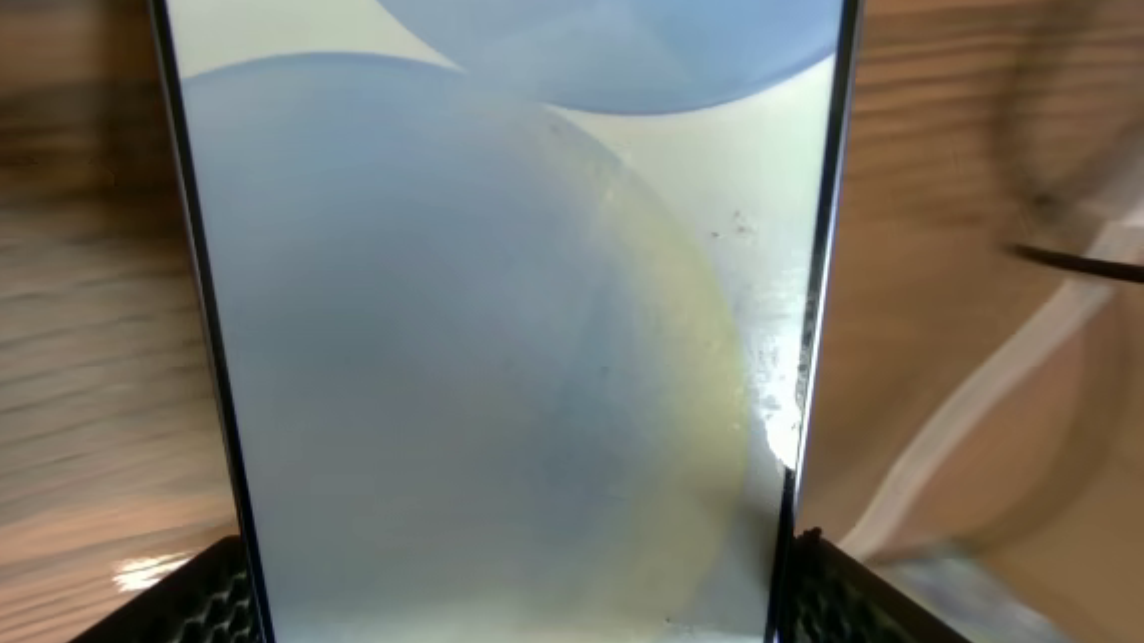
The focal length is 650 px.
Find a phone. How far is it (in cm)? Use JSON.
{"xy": [509, 169], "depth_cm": 6.8}
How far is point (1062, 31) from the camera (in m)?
0.208
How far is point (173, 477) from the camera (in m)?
0.131
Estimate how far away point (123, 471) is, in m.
0.124
